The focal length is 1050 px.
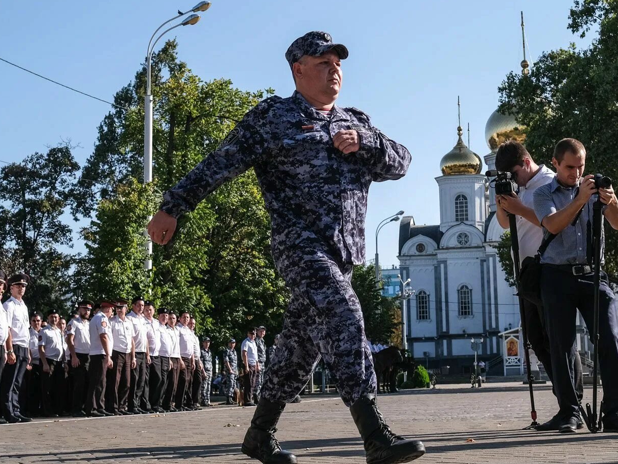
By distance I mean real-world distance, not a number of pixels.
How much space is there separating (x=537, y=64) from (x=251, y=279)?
1351 centimetres

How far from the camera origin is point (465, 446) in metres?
6.45

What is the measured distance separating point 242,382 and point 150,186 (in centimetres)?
547

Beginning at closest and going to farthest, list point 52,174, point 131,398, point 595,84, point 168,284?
point 131,398
point 168,284
point 595,84
point 52,174

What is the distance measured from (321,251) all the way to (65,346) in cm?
1460

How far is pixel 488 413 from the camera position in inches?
468

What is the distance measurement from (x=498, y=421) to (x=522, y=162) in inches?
117

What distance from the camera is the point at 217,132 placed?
3928 cm

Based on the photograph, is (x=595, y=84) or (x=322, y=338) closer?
(x=322, y=338)

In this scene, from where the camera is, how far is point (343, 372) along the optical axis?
4.77 metres

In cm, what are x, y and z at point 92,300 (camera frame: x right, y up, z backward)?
(-457, -145, -2220)

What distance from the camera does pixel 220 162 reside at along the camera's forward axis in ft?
16.9

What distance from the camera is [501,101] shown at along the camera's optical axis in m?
39.9

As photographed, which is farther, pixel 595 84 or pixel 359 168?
pixel 595 84

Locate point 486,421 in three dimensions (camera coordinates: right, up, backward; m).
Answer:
(1.71, -1.82, -10.01)

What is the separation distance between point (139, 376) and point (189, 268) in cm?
1372

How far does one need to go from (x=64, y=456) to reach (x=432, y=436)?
2.72 metres

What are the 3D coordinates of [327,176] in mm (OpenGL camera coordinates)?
(91, 270, -5064)

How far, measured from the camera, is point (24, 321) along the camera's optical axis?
15.4m

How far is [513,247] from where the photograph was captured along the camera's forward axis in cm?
777

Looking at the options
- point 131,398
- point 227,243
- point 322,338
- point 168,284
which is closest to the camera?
point 322,338

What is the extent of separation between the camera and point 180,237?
33.9m
